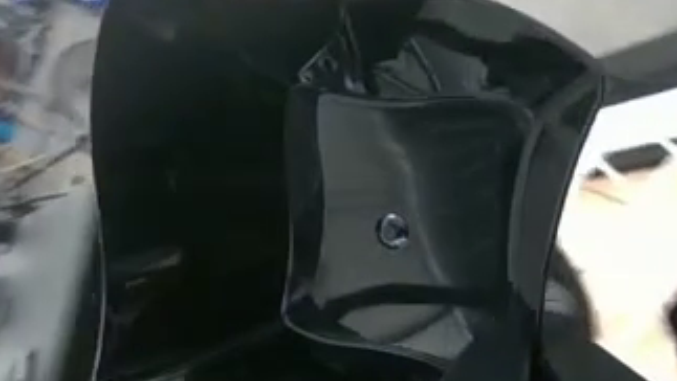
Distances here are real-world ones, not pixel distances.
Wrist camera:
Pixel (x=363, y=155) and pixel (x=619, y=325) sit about 14 inches from each other.
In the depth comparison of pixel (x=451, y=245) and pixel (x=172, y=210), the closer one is pixel (x=451, y=245).
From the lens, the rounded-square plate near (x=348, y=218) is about 6 inches away.
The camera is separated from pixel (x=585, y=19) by 60 inches.
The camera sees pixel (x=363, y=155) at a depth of 6 inches.
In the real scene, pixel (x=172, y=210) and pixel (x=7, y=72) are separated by 160 inches, point to point.
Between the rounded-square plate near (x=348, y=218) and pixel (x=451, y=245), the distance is 1 inch.
